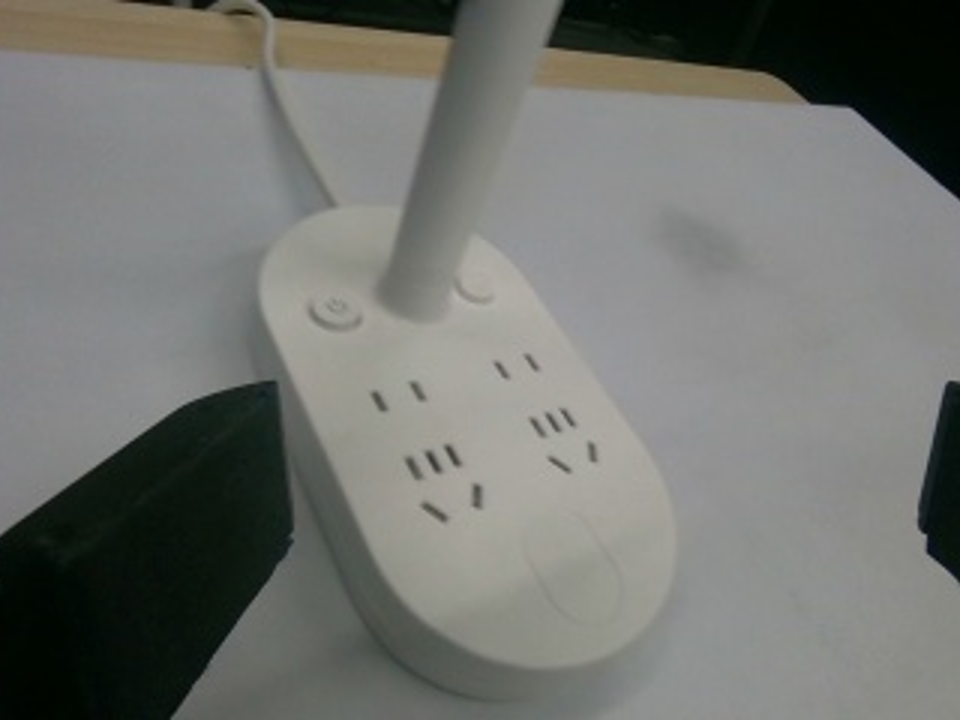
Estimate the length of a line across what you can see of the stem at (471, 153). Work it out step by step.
Actual size ~ 2.0 cm
Endpoints: (427, 136), (496, 163)
Apparent size = sqrt((496 - 427)**2 + (163 - 136)**2) = 74 px
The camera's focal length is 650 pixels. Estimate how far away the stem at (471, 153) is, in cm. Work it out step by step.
Depth = focal length * actual size / apparent size = 650 * 2.0 / 74 = 17.6 cm
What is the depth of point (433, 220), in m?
0.189
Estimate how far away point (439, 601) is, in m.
0.161
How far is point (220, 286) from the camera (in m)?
0.235
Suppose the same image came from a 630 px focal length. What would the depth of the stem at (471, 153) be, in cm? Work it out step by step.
Depth = focal length * actual size / apparent size = 630 * 2.0 / 74 = 17.0 cm
